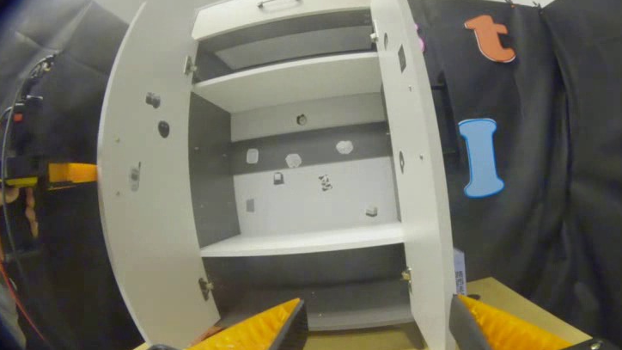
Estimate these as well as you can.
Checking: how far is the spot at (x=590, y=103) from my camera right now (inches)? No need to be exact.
About 22 inches.

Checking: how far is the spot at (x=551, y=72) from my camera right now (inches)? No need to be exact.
About 27 inches.

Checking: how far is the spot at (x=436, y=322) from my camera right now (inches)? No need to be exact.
About 12 inches.

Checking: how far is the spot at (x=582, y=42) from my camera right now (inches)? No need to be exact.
About 21 inches.

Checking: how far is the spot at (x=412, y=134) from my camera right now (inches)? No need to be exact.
About 14 inches.

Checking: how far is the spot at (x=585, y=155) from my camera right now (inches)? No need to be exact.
About 24 inches.

